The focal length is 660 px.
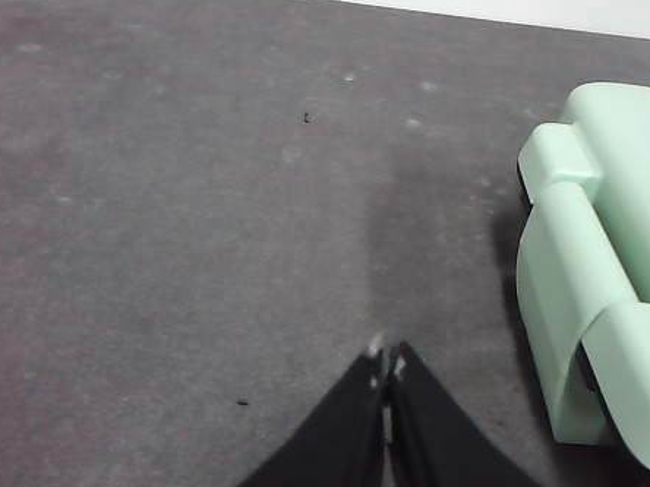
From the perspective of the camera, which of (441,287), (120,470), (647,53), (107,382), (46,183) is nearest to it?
(120,470)

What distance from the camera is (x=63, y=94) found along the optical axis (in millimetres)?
442

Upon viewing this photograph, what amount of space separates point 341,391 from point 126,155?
1.046 ft

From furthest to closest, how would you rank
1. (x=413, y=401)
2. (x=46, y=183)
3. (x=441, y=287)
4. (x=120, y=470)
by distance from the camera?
1. (x=46, y=183)
2. (x=441, y=287)
3. (x=120, y=470)
4. (x=413, y=401)

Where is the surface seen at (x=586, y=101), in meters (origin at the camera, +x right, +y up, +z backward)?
(0.124, 0.067, -0.304)

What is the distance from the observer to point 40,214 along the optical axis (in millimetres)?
339

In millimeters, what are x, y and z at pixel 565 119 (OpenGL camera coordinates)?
(116, 60, -310)

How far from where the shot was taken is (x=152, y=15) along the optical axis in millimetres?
578

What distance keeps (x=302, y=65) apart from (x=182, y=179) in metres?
0.191

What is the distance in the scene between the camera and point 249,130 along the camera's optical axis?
0.427m

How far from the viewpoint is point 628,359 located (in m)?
0.188

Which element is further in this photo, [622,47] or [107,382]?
[622,47]

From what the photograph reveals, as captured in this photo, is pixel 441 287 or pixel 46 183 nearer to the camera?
pixel 441 287

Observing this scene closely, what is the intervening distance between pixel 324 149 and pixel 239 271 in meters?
0.128

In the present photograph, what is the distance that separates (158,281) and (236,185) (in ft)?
0.286

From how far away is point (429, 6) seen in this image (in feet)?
2.189

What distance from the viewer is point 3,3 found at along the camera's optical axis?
56.5 centimetres

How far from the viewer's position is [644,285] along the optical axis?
219 millimetres

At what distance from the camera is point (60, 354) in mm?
270

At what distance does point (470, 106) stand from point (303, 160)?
161mm

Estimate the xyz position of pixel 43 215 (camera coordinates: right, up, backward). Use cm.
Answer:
(-13.6, 1.4, -33.8)

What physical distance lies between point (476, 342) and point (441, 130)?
203mm

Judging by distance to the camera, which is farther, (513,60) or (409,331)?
(513,60)
